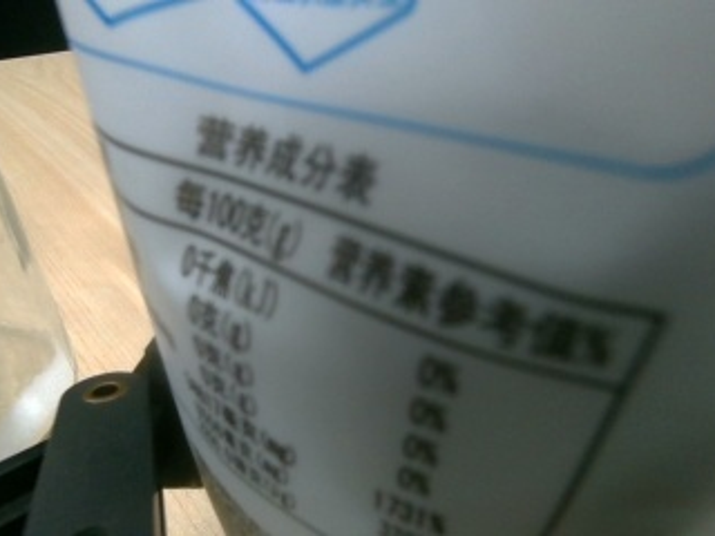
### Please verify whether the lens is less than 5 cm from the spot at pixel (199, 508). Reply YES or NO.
NO

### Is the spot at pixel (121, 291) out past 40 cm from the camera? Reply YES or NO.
NO

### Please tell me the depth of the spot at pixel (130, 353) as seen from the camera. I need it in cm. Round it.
From the viewpoint of this photo, the spot at pixel (130, 353) is 17 cm away.

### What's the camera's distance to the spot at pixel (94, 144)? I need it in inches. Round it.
Measured from the camera, the spot at pixel (94, 144) is 12 in away.

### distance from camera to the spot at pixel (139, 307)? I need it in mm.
From the lens, the spot at pixel (139, 307) is about 185 mm away.

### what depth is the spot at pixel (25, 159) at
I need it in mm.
The camera is separated from the spot at pixel (25, 159) by 287 mm.

